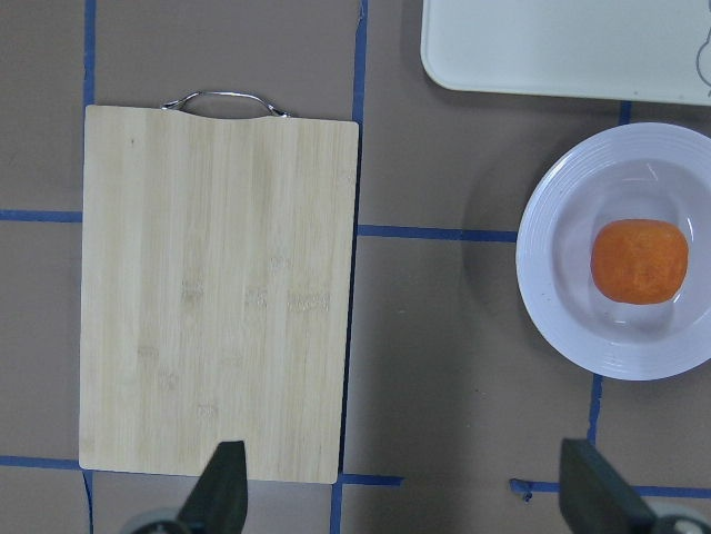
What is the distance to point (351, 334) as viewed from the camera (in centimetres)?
48.2

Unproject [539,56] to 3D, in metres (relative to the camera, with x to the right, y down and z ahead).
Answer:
(0.159, -0.187, 0.454)

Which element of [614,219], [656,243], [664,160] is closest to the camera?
[656,243]

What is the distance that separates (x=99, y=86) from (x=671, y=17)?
0.510m

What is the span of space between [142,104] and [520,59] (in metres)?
0.336

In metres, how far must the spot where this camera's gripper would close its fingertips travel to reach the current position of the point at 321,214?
0.316

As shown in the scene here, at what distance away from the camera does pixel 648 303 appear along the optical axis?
1.378 ft

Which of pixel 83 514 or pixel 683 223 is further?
pixel 83 514

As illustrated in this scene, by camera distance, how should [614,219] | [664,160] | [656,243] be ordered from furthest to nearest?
[614,219], [664,160], [656,243]

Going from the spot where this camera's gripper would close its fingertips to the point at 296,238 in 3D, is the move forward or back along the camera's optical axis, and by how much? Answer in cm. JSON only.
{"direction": "forward", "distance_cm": 29.6}

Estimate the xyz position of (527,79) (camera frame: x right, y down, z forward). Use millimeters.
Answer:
(149, -167, 455)

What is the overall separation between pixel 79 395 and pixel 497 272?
39.9cm

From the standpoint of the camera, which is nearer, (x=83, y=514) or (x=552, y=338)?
(x=552, y=338)

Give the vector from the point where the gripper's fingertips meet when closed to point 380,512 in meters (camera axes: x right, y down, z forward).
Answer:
(0.009, 0.177, 0.337)

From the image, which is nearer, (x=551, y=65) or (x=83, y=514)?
(x=551, y=65)

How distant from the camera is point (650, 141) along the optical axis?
433 millimetres

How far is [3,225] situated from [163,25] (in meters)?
0.232

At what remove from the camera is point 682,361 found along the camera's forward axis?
0.454 metres

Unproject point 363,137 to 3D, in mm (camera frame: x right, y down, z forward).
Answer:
(5, -118, 463)

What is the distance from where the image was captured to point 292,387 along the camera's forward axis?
0.469m

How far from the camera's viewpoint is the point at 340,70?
45.7 centimetres

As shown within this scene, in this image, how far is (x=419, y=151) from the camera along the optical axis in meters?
0.464

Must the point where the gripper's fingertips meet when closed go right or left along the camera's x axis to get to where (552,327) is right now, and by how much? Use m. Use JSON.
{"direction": "right", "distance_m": 0.157}

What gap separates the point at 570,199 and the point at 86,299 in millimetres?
436

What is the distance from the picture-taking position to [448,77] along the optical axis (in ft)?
1.485

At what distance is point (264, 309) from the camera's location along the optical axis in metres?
0.462

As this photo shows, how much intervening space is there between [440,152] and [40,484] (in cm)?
49.1
